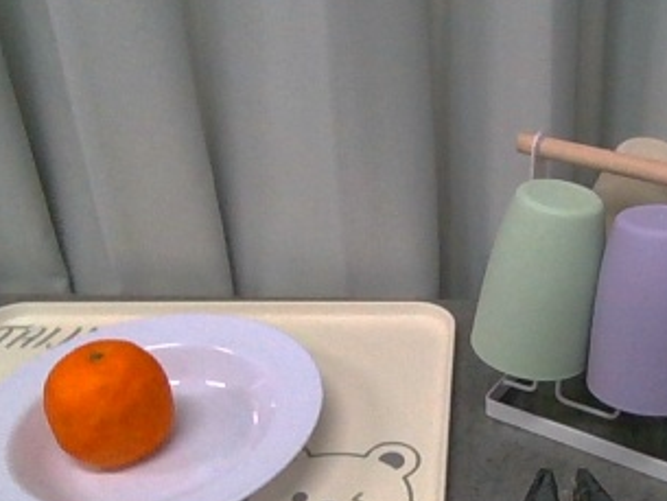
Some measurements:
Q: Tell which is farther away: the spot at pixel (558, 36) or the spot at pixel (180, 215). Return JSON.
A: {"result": "spot at pixel (180, 215)"}
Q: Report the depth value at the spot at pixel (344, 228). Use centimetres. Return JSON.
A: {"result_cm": 70.0}
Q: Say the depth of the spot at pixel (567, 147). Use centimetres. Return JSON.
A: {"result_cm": 54.7}
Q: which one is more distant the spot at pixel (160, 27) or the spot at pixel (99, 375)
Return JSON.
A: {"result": "spot at pixel (160, 27)"}
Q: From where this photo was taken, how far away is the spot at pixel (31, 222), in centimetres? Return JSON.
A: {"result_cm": 76.0}
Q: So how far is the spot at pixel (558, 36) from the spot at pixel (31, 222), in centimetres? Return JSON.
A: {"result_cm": 45.0}
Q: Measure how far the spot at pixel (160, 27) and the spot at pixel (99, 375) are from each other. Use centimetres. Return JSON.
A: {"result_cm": 25.9}
